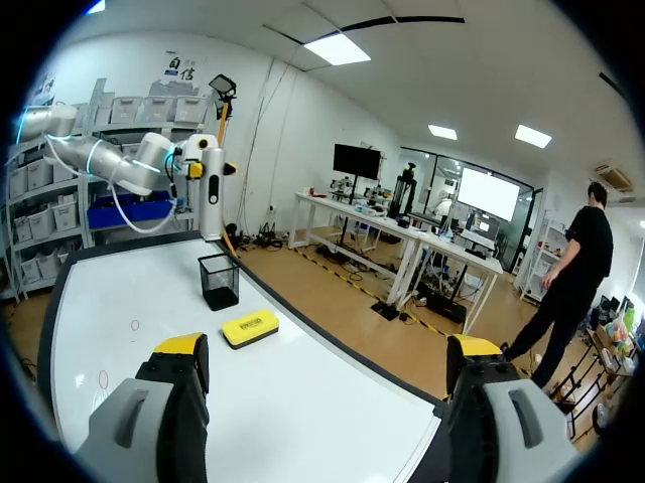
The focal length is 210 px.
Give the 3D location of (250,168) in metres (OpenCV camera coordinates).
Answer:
(-0.994, -1.002, 2.478)

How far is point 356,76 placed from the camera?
2.358 meters

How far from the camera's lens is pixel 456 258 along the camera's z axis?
1482 millimetres

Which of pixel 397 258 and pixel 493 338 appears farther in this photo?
pixel 397 258

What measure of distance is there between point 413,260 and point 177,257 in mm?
1745

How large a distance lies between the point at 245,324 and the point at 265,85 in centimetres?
289.9

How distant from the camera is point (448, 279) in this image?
2434 mm

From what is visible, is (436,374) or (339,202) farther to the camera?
(339,202)

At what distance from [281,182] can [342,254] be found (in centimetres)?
135.5

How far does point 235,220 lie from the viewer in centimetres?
260.0

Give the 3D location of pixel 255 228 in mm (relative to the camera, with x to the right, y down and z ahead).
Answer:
(-1025, -249, 2890)

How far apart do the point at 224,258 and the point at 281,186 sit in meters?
2.713

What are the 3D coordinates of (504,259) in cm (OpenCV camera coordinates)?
(467.4, 33.6, 418.5)

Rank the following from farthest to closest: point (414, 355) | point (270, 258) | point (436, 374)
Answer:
point (270, 258) → point (414, 355) → point (436, 374)

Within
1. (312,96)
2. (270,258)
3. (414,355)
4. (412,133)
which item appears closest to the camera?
(414,355)

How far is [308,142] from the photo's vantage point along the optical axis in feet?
9.898

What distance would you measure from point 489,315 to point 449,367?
9.297 feet

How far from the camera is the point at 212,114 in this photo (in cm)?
178.3

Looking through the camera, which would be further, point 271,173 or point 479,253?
point 271,173

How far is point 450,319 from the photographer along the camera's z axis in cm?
184.4

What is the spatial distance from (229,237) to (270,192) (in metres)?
1.002

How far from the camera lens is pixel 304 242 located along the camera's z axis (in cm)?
298.1

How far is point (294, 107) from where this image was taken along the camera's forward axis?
100.57 inches
